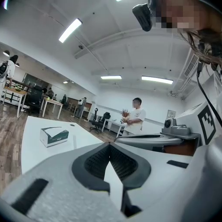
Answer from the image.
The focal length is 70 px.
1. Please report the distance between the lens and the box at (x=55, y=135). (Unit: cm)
26.4
